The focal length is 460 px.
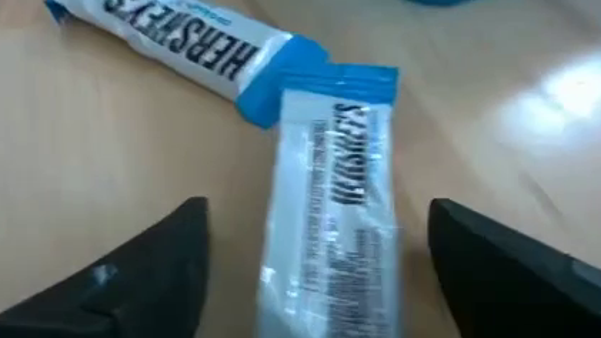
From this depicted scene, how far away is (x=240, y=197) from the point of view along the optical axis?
0.12 meters

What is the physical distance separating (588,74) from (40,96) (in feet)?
0.57

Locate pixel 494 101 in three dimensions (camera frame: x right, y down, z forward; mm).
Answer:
(60, -21, 145)

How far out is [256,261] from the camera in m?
0.11

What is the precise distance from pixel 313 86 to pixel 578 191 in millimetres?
77

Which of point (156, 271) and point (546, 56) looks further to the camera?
point (546, 56)

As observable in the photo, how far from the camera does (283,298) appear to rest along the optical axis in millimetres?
92

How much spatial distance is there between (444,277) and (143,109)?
0.09m

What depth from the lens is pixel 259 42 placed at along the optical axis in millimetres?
139

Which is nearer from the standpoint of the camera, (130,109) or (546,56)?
(130,109)

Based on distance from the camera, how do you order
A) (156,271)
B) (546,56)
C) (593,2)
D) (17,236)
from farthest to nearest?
1. (593,2)
2. (546,56)
3. (17,236)
4. (156,271)

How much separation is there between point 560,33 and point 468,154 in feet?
0.25

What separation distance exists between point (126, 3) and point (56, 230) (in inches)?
2.96

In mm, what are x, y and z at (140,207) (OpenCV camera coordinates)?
(-39, 9, 113)

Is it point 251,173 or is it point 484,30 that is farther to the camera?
point 484,30

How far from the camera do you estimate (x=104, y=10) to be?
140mm

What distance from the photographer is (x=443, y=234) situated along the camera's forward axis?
10.3cm

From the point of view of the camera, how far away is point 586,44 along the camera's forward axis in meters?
0.17

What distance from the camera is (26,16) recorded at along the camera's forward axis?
152 mm

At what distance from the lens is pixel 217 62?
13.4 centimetres

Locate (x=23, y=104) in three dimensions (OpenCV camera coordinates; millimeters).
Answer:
(-79, -18, 129)

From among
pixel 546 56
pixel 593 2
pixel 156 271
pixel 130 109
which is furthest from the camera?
pixel 593 2
